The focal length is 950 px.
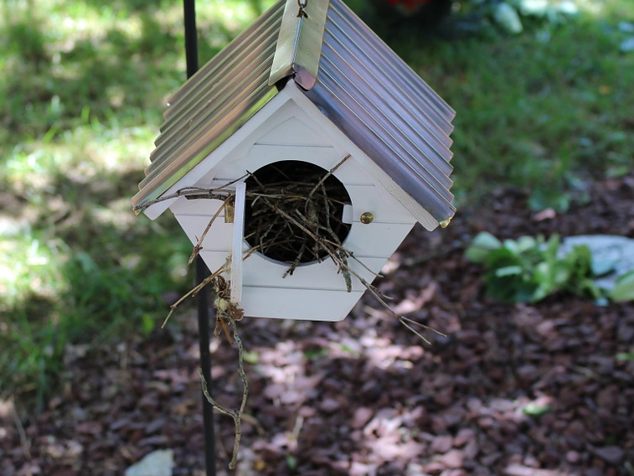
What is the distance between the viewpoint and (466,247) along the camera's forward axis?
3.91 meters

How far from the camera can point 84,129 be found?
4.16 metres

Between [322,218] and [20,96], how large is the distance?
3.07m

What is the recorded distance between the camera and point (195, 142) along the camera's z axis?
1459 mm

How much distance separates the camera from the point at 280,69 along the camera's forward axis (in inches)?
52.8

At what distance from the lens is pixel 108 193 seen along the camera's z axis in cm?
391

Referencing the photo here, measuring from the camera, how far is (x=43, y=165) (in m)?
3.95

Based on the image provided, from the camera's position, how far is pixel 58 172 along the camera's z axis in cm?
395

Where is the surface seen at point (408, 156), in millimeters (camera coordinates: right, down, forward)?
(141, -127, 1493)

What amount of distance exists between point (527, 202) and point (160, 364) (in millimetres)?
1767

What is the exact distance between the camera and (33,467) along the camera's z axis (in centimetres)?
293

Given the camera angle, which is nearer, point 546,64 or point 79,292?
point 79,292

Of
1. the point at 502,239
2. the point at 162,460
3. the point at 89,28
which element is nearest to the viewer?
the point at 162,460

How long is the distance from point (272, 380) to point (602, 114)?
7.68ft

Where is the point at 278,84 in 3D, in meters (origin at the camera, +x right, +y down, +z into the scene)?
(-0.05, -0.22, 1.35)

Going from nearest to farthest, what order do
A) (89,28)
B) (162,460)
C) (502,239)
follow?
1. (162,460)
2. (502,239)
3. (89,28)

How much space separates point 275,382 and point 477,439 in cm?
71

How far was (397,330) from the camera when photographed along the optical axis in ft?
11.6

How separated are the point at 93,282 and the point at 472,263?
4.86ft

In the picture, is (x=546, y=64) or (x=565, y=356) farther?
(x=546, y=64)

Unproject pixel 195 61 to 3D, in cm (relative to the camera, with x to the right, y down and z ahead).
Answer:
(-22, -31, 170)

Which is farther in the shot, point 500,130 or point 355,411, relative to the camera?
point 500,130

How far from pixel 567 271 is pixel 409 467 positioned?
1.08m
